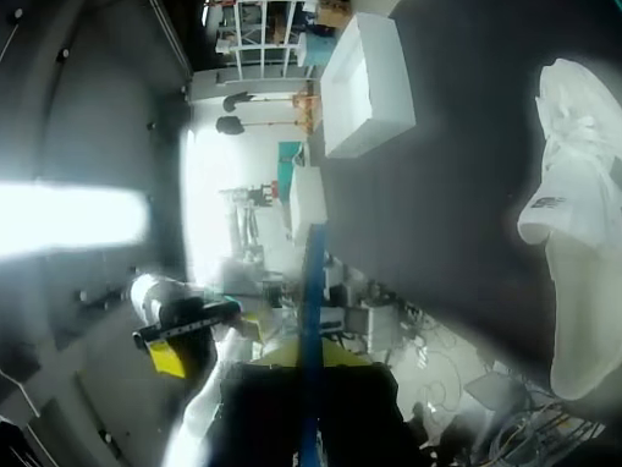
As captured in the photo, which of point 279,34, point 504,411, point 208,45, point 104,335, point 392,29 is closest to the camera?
point 392,29

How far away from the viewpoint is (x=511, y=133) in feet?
0.776

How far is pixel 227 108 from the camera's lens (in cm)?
434.7

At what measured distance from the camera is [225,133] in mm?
4366

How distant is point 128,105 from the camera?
8.238 feet

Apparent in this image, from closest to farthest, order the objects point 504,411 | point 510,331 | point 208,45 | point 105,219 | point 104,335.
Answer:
point 510,331, point 504,411, point 104,335, point 105,219, point 208,45

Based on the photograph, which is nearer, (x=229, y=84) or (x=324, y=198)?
(x=324, y=198)

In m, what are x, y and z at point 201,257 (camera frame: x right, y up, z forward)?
(-1.955, -0.408, 4.287)

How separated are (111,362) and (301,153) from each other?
2966 millimetres

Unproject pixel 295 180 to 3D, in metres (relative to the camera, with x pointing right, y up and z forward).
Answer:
(-0.088, 0.293, 1.404)

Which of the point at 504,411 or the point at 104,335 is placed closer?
the point at 504,411

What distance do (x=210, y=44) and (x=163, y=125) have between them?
1.874 meters

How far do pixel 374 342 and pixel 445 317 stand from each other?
5.731ft

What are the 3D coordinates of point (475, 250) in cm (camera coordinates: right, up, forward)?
(24.9, -2.2, 33.3)

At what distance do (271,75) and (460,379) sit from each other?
545.3 centimetres

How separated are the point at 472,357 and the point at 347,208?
3.739 ft

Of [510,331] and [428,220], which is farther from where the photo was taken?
[428,220]

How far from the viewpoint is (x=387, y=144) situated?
58.8 centimetres

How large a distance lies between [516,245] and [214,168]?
186.68 inches

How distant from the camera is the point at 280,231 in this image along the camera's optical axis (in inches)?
168.87

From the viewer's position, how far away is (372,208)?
729mm

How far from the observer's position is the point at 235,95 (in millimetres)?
4338

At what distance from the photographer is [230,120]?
14.237 feet
